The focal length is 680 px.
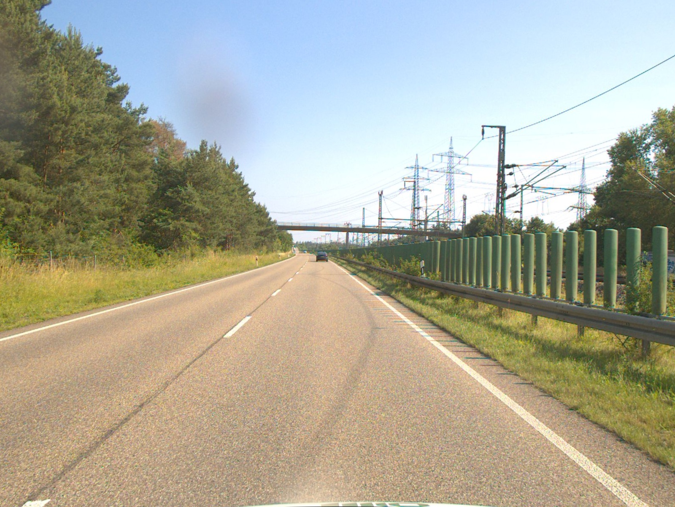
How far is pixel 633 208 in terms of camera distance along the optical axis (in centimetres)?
7555

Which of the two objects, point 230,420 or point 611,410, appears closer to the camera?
point 230,420

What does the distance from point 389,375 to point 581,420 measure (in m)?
2.77

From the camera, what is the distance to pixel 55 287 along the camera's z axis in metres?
21.0

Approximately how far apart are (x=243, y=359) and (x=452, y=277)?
38.0 feet

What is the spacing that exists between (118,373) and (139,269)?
84.2ft

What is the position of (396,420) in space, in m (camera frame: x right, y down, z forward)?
(0.55, 1.48, 6.35)

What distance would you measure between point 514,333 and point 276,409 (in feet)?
22.9

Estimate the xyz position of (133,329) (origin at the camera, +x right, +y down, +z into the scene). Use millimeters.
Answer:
(-4031, 1426, 13453)

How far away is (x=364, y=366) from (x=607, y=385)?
3117 mm

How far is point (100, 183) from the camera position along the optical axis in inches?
1420

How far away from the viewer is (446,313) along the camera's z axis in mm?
16038

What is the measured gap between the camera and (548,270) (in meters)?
13.6

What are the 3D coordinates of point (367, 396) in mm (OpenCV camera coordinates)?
(323, 1459, 7324)

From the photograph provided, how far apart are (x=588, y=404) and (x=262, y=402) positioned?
131 inches

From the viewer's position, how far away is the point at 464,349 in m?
11.0

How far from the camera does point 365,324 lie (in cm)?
1468

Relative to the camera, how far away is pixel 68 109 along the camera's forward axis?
28146 mm

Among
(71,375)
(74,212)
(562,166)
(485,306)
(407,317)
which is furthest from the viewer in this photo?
(562,166)

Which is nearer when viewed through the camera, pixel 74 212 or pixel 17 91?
pixel 17 91

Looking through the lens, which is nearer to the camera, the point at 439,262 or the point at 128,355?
the point at 128,355

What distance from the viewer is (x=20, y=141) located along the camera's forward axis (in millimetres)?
31075

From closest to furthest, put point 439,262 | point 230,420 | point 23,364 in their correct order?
point 230,420, point 23,364, point 439,262
